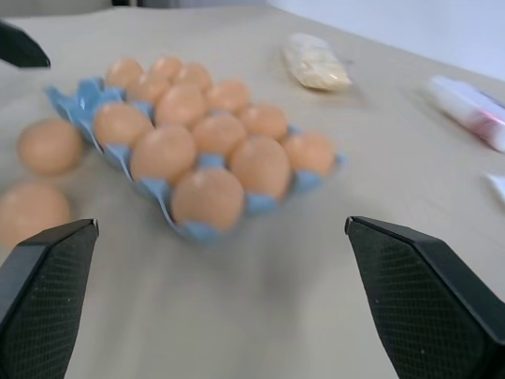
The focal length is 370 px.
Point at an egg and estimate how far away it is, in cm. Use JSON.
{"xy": [49, 146], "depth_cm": 26.3}
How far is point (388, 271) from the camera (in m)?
0.082
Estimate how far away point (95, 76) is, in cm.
45.0
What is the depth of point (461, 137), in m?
0.377
